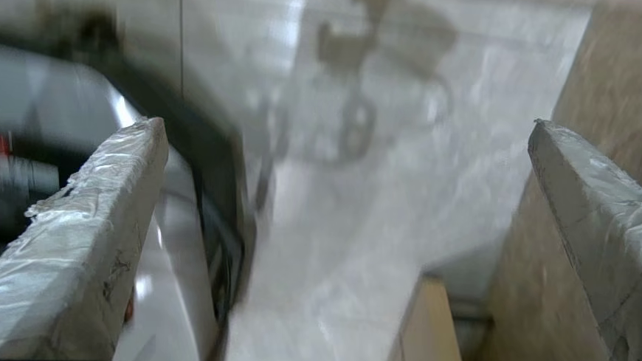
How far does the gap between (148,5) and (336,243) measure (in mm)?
502

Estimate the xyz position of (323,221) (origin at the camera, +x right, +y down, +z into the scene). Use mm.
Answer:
(4, 73, 846)

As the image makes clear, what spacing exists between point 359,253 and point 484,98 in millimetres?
351

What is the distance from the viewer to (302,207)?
0.834 m

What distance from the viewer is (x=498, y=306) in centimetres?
86.7

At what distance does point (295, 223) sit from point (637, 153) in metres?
0.522

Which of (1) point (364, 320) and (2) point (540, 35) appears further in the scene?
(1) point (364, 320)

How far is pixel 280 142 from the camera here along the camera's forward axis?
774 mm

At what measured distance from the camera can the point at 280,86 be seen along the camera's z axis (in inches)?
28.59

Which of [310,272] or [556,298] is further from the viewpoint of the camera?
[310,272]

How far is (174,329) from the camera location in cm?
64.6

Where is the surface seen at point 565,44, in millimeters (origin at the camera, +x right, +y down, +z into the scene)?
(343, -191, 662)

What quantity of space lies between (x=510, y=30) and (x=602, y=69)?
0.422 feet

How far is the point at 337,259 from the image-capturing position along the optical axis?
885mm

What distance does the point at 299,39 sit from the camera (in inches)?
27.10

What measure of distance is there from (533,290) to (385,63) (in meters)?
0.423

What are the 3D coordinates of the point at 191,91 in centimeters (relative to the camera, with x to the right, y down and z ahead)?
(-20.4, -14.0, 74.1)

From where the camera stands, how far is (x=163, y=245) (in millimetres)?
596

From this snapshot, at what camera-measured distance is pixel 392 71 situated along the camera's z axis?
70.1cm

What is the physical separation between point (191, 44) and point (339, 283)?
0.505 meters

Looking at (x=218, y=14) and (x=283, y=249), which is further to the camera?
(x=283, y=249)
